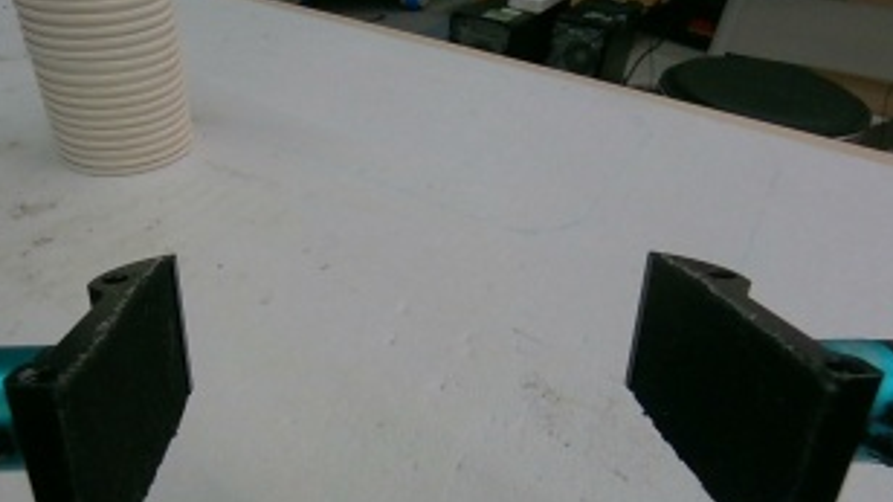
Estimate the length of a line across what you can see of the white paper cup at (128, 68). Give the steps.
Physical size ~ 6.8 cm
Opposite edges: (38, 81), (178, 61)
Apparent size = sqrt((178 - 38)**2 + (81 - 61)**2) = 141 px
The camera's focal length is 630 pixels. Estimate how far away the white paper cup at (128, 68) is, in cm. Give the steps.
Distance from the camera = focal length * physical size / apparent size = 630 * 6.8 / 141 = 30.4 cm
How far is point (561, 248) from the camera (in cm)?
28.5
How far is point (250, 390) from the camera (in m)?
0.216
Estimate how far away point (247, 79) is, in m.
0.428
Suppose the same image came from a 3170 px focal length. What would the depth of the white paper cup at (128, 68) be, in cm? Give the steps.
Distance from the camera = focal length * physical size / apparent size = 3170 * 6.8 / 141 = 152.9 cm
